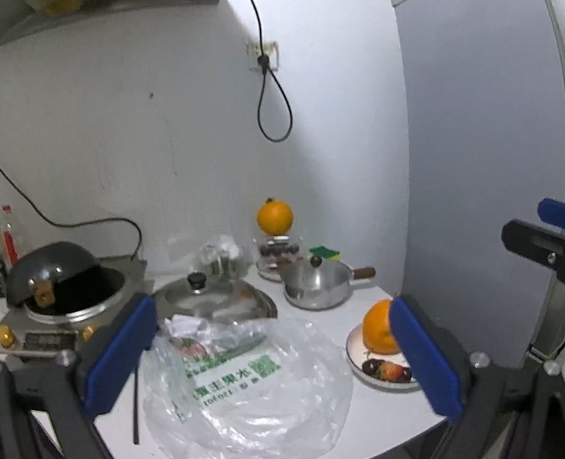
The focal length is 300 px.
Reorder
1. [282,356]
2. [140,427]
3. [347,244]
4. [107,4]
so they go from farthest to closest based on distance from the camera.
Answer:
[347,244]
[107,4]
[282,356]
[140,427]

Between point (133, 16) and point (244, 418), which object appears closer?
point (244, 418)

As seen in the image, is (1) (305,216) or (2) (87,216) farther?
(1) (305,216)

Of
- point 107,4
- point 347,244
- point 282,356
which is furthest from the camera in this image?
point 347,244

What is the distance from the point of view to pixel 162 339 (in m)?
0.414

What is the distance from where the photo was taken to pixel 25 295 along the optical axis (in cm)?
45.3

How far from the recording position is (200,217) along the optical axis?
848 millimetres

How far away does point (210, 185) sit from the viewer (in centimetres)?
83.3

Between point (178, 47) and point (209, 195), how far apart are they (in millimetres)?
462

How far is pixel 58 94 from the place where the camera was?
0.620 metres

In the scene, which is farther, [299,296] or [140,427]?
[299,296]

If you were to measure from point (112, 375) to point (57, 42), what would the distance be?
1.020 metres

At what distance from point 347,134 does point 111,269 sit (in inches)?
32.15

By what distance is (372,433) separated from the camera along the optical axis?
1.044ft

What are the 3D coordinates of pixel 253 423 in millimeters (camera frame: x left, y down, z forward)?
(38, 276, 350)

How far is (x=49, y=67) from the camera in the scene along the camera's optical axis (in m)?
0.583

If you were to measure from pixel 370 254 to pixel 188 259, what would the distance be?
641mm

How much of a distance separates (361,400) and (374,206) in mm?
745

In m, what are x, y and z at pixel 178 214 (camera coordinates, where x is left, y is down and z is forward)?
(0.304, -0.044, 0.826)

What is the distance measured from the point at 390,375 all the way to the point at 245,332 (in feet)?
0.814

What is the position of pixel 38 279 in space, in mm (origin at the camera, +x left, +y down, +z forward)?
(531, 118, 471)

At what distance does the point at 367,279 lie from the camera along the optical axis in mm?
774

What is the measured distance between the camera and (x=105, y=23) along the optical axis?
23.77 inches
